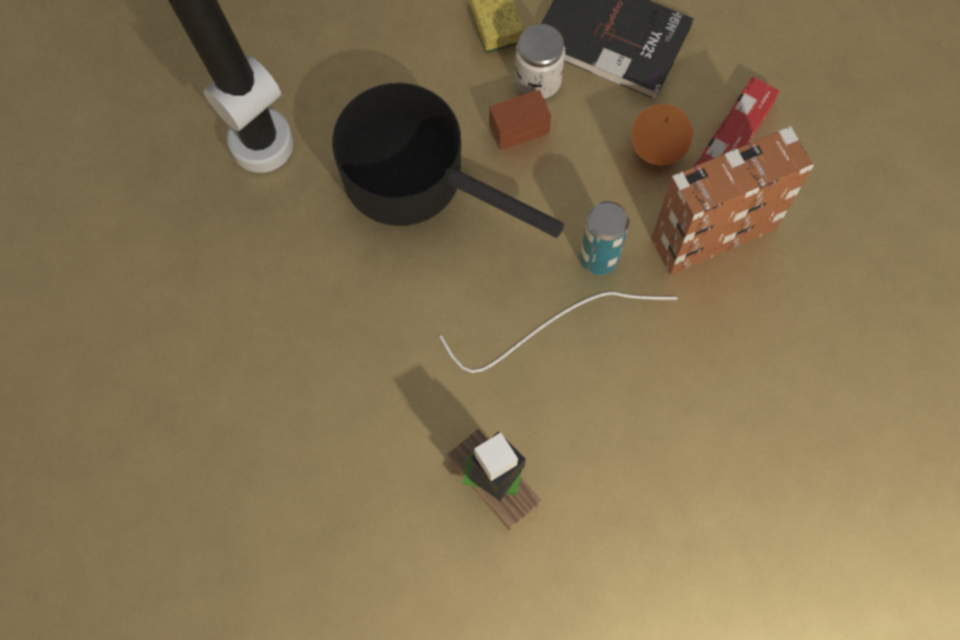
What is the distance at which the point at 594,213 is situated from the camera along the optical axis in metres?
1.552

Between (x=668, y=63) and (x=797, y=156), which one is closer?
(x=797, y=156)

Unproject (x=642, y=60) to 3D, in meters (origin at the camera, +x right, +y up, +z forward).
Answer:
(0.229, 0.366, 1.748)

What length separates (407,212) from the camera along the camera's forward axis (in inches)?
64.85

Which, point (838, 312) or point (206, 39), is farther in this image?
point (838, 312)

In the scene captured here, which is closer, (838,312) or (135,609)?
(135,609)

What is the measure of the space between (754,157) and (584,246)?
248 millimetres

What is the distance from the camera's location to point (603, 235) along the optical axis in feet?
5.062

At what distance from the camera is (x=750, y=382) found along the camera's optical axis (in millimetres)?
1621

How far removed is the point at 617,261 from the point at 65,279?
741 mm

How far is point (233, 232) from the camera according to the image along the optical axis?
5.546 feet

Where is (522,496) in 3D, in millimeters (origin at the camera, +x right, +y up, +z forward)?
(53, -220, 1546)

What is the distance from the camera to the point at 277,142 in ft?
5.557

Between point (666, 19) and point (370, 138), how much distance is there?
0.456m

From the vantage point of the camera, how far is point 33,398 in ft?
5.309

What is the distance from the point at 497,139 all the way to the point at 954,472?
744 mm

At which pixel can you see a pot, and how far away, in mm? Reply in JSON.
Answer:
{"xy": [411, 159], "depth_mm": 1719}

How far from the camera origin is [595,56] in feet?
5.743
